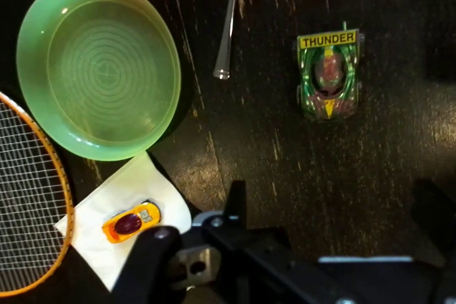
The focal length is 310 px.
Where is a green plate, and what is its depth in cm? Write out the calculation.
Location: (31, 80)
Edges: (18, 80), (184, 80)
Size in pixels = 184 − 18 = 166 px
True size ≈ 18.4 cm
Depth = focal length × true size ÷ size in pixels = 310 × 18.4 ÷ 166 = 34.4 cm
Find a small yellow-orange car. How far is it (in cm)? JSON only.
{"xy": [130, 222], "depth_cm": 36.4}
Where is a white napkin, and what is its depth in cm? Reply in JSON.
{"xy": [169, 206], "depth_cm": 36.7}
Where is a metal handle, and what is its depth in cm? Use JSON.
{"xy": [226, 46], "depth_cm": 31.9}
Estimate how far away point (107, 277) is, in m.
0.40
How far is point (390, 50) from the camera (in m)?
0.30
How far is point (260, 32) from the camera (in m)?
0.31
